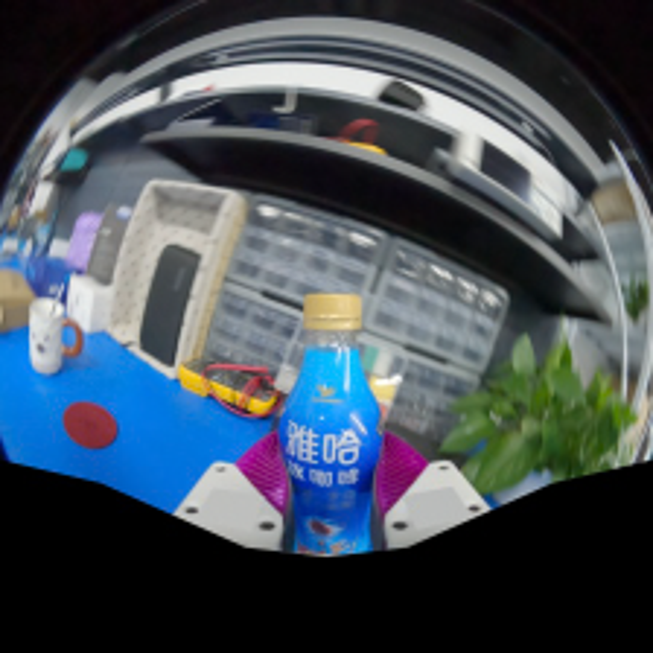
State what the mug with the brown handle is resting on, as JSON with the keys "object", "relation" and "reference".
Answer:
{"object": "mug", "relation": "on", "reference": "blue tabletop"}
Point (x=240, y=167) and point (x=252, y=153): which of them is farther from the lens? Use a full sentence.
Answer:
Between point (x=252, y=153) and point (x=240, y=167), the one that lies farther from the camera is point (x=240, y=167).
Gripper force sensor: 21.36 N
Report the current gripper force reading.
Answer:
21.36 N
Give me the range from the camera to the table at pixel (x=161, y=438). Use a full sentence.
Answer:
The table at pixel (x=161, y=438) sits 24.4 centimeters from the camera.
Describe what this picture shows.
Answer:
A gripper holds a drink bottle with a blue label in front of a blue work surface, with a mug, storage bins, a yellow device with red leads and a leafy green plant around it.
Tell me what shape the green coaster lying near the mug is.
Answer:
It's round, but dark red, not green.
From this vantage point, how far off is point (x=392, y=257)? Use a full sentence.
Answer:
Point (x=392, y=257) is at a depth of 44.1 centimeters.
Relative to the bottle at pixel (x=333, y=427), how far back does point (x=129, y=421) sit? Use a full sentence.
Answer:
Along the viewing axis, point (x=129, y=421) lies beyond the bottle at pixel (x=333, y=427) by 13.6 centimeters.
